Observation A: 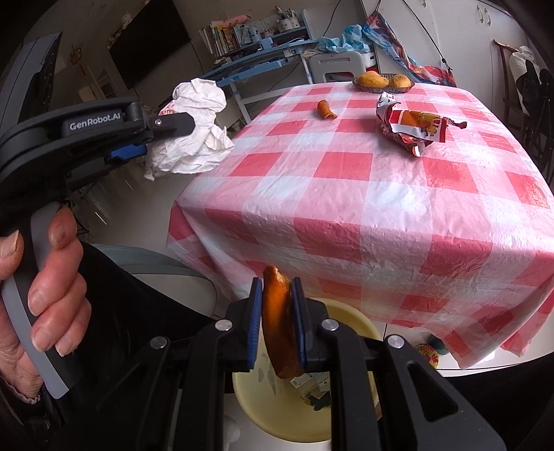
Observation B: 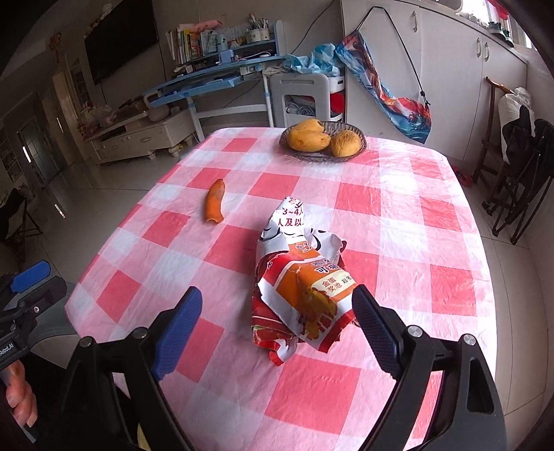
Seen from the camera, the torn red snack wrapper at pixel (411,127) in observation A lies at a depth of 7.2 inches.
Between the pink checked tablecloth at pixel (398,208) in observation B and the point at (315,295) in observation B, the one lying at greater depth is the pink checked tablecloth at pixel (398,208) in observation B.
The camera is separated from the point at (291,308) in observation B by 5.7 inches.
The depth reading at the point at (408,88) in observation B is 29.0 inches.
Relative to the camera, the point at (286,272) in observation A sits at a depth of 11.0 inches.
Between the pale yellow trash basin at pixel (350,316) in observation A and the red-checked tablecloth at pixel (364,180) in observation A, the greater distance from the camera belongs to the pale yellow trash basin.
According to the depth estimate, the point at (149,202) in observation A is 55.9 inches from the camera.
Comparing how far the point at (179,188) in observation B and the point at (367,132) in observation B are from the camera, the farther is the point at (367,132) in observation B.
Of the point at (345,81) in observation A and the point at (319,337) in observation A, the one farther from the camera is the point at (345,81) in observation A.
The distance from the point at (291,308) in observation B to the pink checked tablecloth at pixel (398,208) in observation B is 7.1 inches.
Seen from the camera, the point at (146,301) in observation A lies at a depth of 8.8 inches.
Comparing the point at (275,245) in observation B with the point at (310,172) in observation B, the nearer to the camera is the point at (275,245) in observation B.
